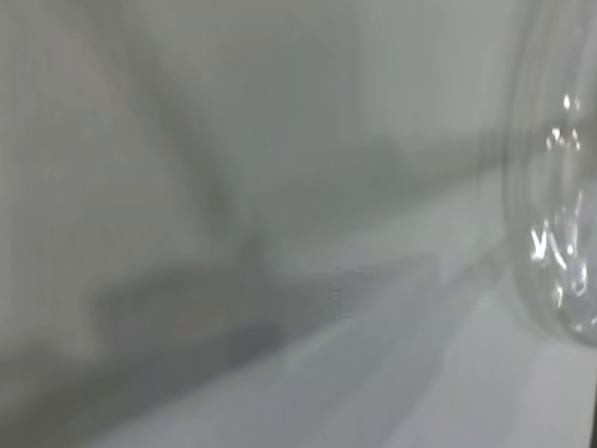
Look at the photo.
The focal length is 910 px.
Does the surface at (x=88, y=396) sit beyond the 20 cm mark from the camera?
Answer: no
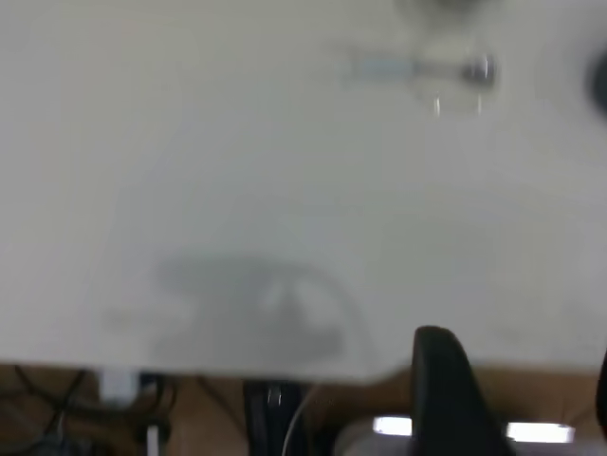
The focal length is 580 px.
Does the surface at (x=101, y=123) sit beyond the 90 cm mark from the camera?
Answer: no
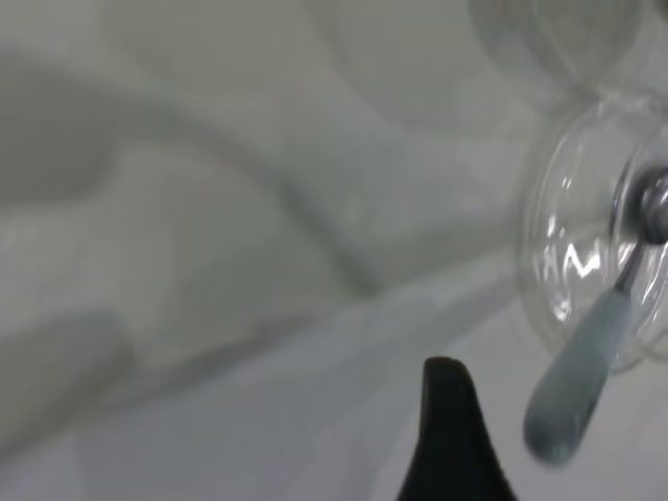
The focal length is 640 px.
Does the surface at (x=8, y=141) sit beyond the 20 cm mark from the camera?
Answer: no
